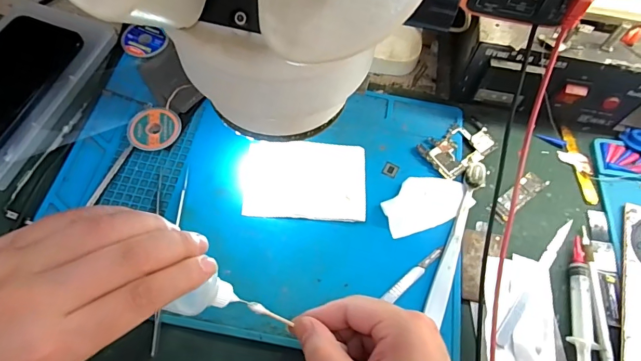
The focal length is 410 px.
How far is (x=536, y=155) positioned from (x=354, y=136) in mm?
179

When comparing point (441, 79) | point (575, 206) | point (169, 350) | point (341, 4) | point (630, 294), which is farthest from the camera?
point (441, 79)

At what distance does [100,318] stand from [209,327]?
0.13 m

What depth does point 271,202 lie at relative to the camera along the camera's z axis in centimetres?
35.4

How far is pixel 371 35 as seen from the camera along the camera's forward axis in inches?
4.73

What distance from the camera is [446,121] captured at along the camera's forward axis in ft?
1.32

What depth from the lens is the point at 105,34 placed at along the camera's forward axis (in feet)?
1.35

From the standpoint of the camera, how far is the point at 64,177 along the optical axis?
35.4 cm

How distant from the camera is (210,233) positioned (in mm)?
337

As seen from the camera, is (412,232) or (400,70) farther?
(400,70)

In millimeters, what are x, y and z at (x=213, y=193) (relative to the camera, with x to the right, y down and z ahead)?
(-93, 11, 355)

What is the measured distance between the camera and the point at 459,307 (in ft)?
1.06

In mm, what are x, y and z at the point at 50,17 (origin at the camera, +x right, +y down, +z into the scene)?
(-274, -165, 414)

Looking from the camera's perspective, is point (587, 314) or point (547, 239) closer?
point (587, 314)

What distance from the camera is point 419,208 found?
0.35 m

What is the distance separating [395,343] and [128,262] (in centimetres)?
15.0

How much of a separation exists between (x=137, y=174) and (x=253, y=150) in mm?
103

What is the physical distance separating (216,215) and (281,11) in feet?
0.83

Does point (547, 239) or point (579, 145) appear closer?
point (547, 239)

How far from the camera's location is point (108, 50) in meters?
0.41

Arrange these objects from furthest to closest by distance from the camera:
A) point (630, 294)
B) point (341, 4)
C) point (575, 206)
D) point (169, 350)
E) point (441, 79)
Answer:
1. point (441, 79)
2. point (575, 206)
3. point (630, 294)
4. point (169, 350)
5. point (341, 4)

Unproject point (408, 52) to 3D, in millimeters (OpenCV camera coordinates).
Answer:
(91, -132, 420)

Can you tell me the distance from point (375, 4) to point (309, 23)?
2.0 cm
